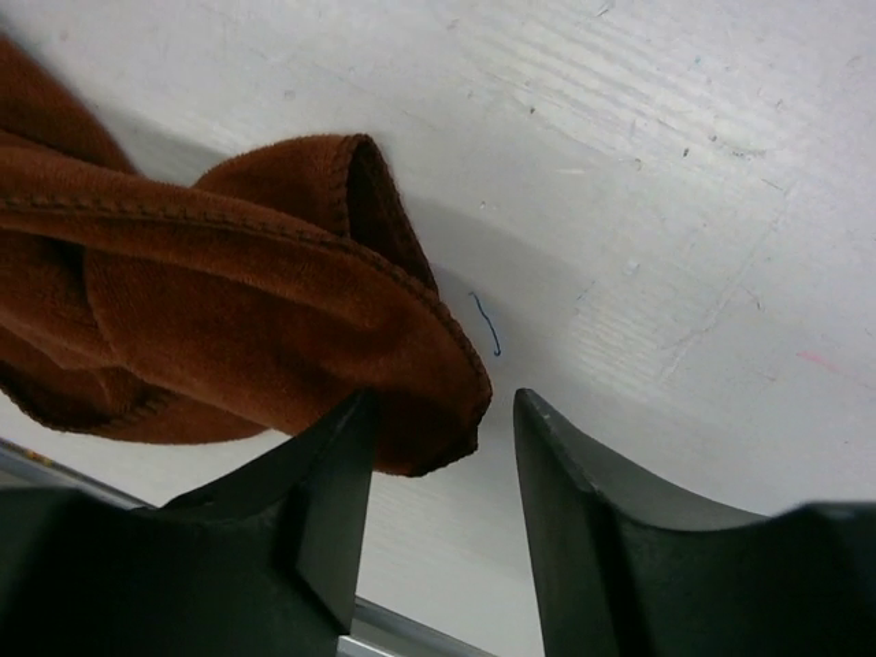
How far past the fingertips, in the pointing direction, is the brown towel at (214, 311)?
The forward offset of the brown towel at (214, 311) from the gripper's fingertips along the approach axis is 0.022 m.

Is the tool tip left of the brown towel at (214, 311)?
No.

